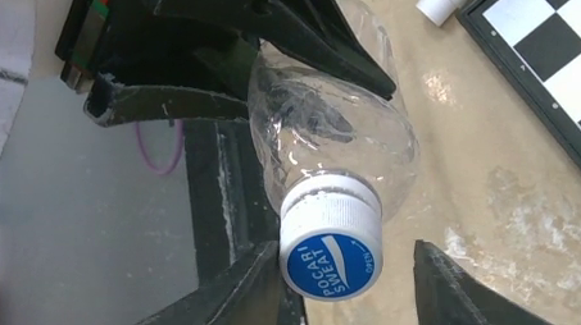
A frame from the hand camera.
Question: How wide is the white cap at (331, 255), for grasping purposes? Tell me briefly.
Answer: 0.028 metres wide.

